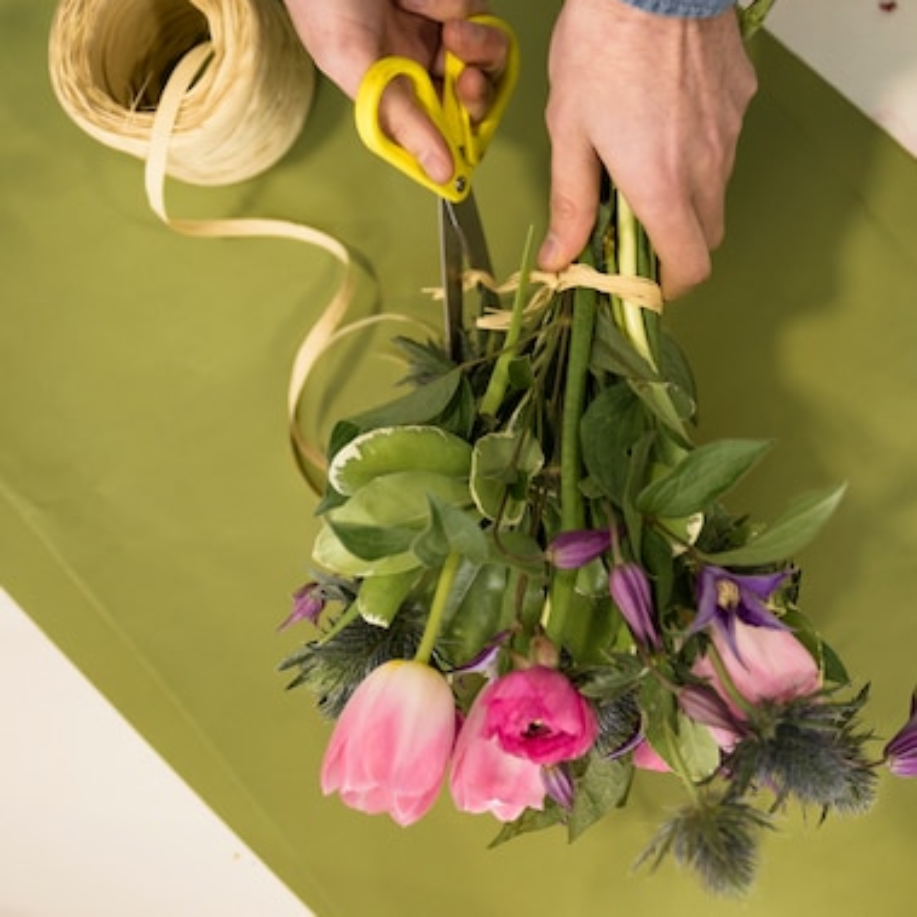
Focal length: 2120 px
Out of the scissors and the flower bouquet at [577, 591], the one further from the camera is the scissors.
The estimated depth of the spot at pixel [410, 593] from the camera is 95.9 cm.
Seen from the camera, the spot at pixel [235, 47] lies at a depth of 110.7 cm.
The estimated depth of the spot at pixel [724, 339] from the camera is 121.7 cm.
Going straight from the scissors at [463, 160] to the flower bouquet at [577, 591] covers 25.8 cm.
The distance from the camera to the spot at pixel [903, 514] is 120.6 cm.
